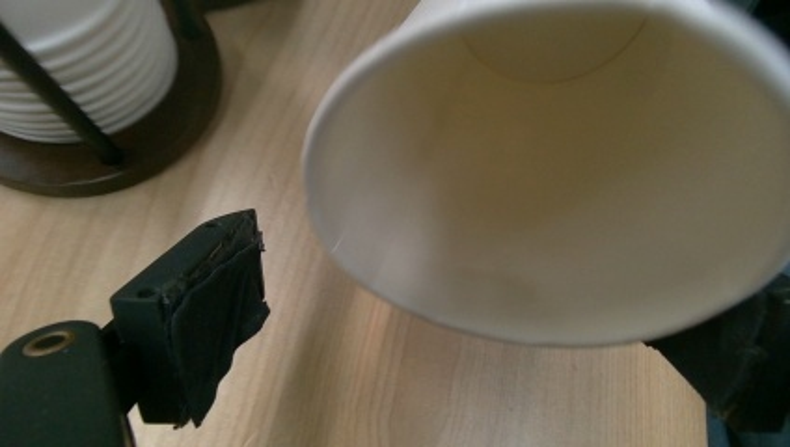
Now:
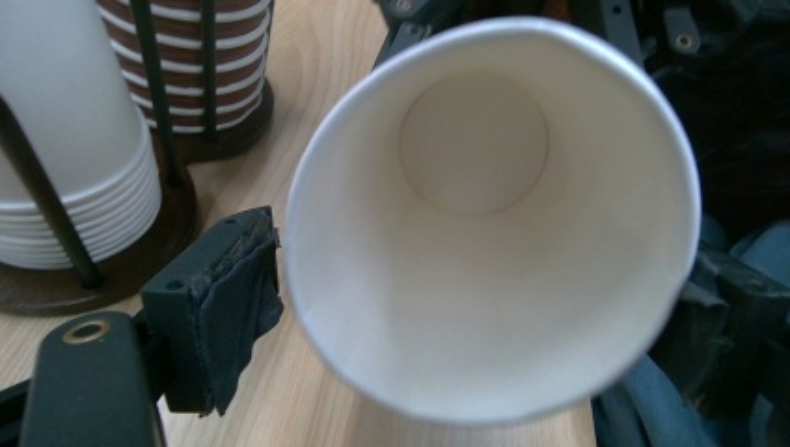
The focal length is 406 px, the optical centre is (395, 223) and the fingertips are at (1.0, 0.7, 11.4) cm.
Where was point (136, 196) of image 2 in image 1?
[138, 46]
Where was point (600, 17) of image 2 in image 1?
out of view
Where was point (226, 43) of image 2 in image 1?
out of view
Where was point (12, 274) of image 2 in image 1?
[20, 148]
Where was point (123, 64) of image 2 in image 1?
out of view
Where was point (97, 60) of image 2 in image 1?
out of view
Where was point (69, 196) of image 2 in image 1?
[38, 42]
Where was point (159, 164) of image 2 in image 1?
[165, 7]
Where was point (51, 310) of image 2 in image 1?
[74, 190]
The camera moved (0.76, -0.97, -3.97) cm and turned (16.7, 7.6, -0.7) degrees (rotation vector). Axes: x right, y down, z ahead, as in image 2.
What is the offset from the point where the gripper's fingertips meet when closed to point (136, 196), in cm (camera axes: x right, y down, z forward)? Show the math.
Same point in image 1: (138, 46)
Lens distortion: small
With the camera's turn undone = (138, 46) rotated by (-16.7, -7.6, 0.7) degrees = (83, 161)
Disparity in x = 83 - 136 = -53 px
Pixels from centre = 83 - 395 = -312 px
Depth = (focal length × move right - pixels from centre × move ahead) / disparity = (406 × 0.76 - (-312) × (-3.97)) / (-53) = (308.56 - 1238.64) / (-53) = -930.08 / (-53) = 17.5 cm
Right of the camera = (x - centre x) × depth / focal length = (136 - 395) × 17.5 / 406 = -11.2 cm
Down from the camera = (y - centre y) × depth / focal length = (196 - 223) × 17.5 / 406 = -1.2 cm
From the fingertips = (right, down, depth) - fingertips = (-11.2, -1.2, 17.5) - (1.0, 0.7, 11.4) = (-12.2, -1.9, 6.1) cm
Between the fingers? no
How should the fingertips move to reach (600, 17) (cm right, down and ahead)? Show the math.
Same point in image 1: out of view, so can't triangulate
Depth ≈ 11.4 cm
Right of the camera = (x - centre x) × depth / focal length = (600 - 395) × 11.4 / 406 = 5.8 cm
Down from the camera = (y - centre y) × depth / focal length = (17 - 223) × 11.4 / 406 = -5.8 cm
From the fingertips = (right, down, depth) - fingertips = (5.8, -5.8, 11.4) - (1.0, 0.7, 11.4) = (4.8, -6.5, 0.0) cm
Between the fingers? no
